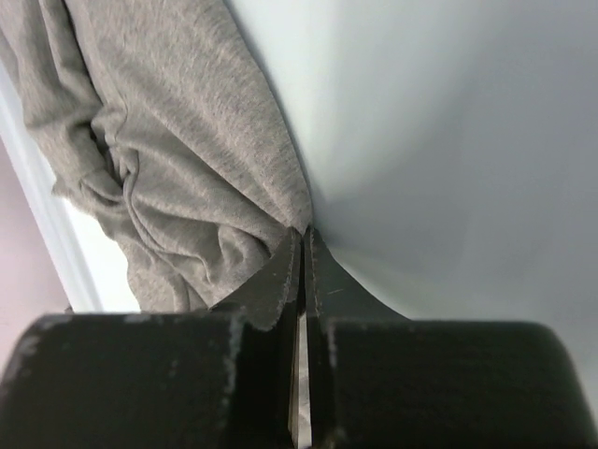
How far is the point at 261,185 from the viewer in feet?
0.560

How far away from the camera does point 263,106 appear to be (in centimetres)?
16.1

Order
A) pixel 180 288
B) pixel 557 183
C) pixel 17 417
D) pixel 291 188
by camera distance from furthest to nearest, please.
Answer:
pixel 180 288, pixel 291 188, pixel 557 183, pixel 17 417

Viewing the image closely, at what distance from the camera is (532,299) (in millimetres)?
113

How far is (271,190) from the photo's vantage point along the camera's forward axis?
16.7 centimetres

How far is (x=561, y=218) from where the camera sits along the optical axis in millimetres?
104

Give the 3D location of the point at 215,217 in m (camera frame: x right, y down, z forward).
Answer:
(-0.037, -0.005, 0.191)

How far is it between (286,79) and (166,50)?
0.226 ft

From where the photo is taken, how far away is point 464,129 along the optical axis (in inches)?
4.46

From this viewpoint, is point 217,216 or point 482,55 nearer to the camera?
point 482,55

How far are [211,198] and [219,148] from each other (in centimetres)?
2.6

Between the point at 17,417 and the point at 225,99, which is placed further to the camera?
the point at 225,99

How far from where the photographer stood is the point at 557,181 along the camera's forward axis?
103mm

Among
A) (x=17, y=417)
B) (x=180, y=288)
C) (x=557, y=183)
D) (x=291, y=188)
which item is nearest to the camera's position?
(x=17, y=417)

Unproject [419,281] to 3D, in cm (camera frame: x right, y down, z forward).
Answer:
(4.7, 2.0, 13.4)

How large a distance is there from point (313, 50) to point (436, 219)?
74 millimetres

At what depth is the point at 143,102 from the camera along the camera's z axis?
196 mm

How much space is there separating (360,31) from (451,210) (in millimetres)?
66

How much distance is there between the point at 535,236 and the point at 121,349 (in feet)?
0.381

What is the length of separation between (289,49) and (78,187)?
0.181 meters

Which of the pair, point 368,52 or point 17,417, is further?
point 368,52

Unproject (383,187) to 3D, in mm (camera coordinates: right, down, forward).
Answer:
(34, -14, 134)

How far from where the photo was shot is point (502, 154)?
10.9 cm
